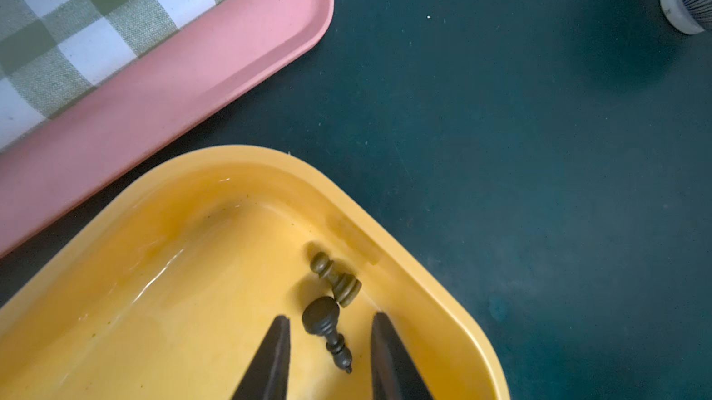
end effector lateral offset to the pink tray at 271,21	left 3.3 centimeters
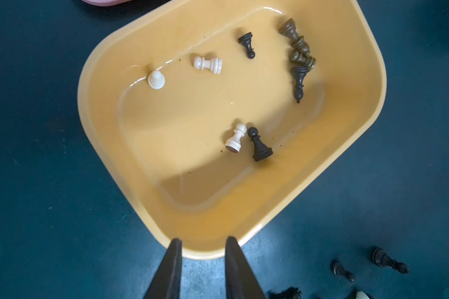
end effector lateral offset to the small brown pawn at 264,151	right 6.1 centimeters
